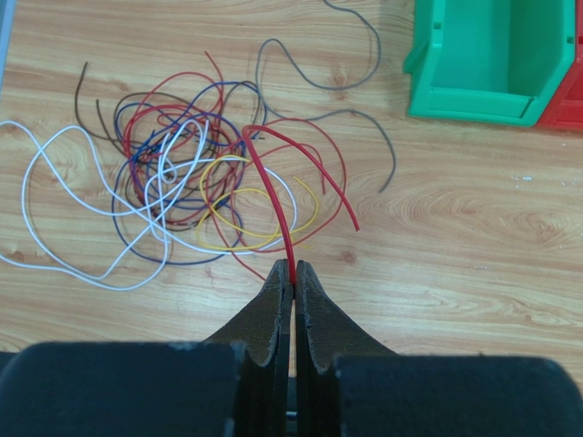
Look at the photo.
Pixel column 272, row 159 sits 381 millimeters from the camera.
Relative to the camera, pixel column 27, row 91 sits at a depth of 378 millimeters.
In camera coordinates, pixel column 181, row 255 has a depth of 369 millimeters.
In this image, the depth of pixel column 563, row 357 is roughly 375 millimeters.
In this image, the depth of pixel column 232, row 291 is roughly 369 millimeters.
